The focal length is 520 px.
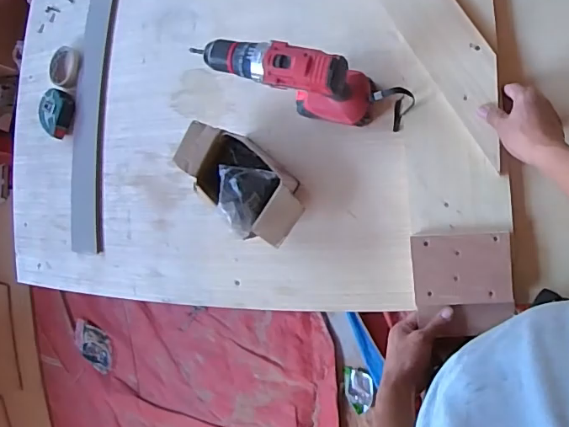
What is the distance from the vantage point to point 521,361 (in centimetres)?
40.4

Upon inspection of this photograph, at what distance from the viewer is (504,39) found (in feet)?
2.295

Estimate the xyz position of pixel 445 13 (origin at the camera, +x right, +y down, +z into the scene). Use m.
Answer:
(0.233, -0.300, 0.709)

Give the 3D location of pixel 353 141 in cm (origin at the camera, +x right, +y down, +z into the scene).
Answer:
(10.8, -11.2, 79.7)

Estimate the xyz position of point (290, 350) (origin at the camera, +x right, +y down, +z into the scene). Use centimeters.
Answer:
(-0.2, 45.0, 168.8)

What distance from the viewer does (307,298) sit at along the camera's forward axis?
83.6cm

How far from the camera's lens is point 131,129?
39.07 inches

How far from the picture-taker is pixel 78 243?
1021 millimetres

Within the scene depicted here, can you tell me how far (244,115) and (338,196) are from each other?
0.714 feet

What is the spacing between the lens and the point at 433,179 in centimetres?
74.2

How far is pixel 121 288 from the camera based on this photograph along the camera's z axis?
0.985 meters

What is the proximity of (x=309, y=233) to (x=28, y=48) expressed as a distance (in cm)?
83.4

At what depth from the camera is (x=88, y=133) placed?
1.008m

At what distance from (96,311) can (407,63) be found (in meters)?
1.746

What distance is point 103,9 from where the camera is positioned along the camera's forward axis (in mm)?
1001
